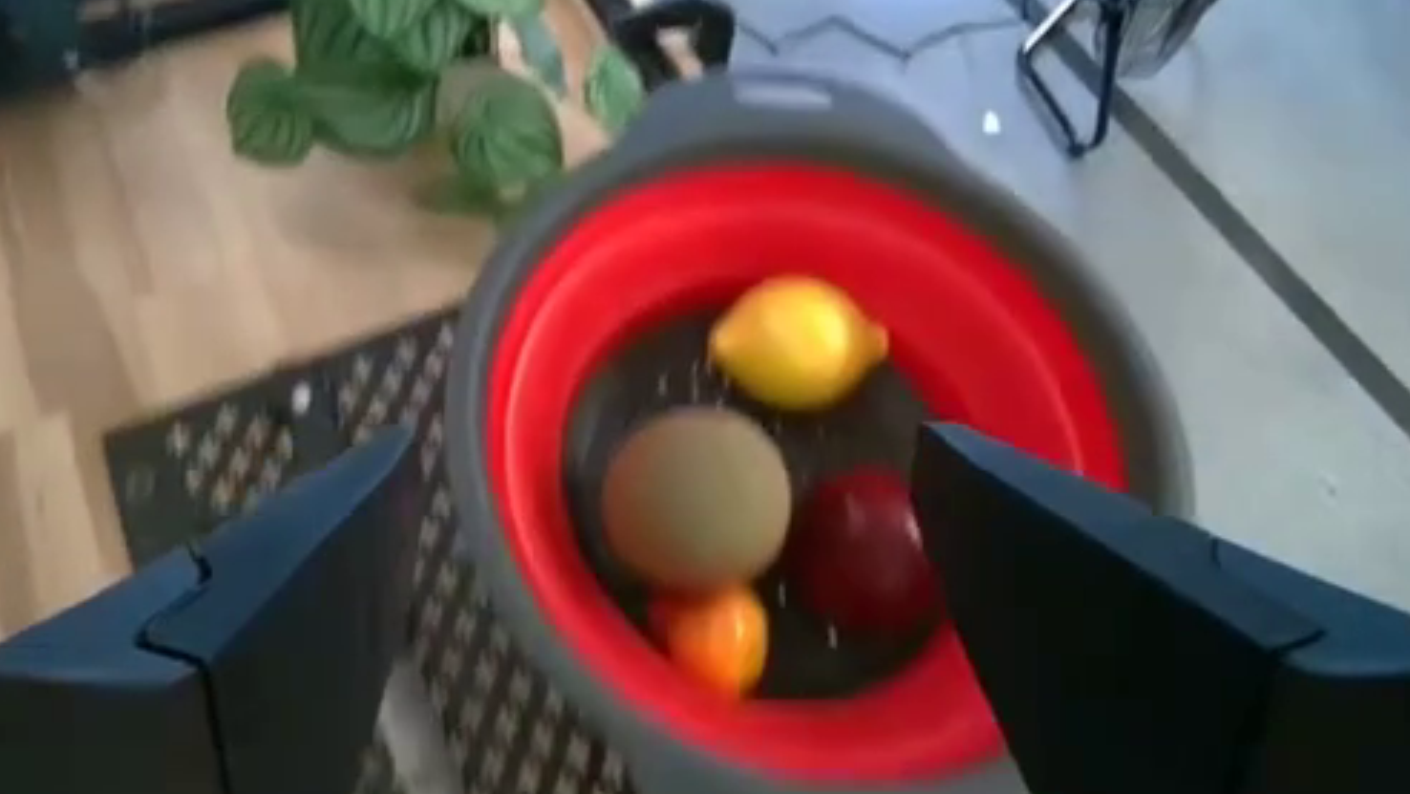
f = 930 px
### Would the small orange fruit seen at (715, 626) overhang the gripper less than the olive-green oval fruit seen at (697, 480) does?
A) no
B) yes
B

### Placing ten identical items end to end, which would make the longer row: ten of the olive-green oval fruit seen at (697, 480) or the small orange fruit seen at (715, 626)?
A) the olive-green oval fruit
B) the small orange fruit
A

